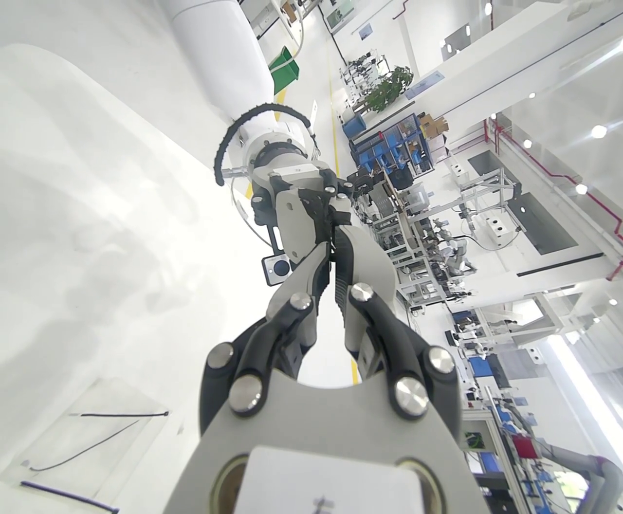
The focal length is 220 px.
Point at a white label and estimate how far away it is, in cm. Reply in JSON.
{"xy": [282, 481], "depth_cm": 4.4}
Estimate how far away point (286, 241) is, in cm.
17.0
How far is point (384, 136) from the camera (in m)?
5.299
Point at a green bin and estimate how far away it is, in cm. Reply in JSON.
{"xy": [288, 74], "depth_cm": 224.4}
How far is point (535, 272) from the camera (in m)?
5.554
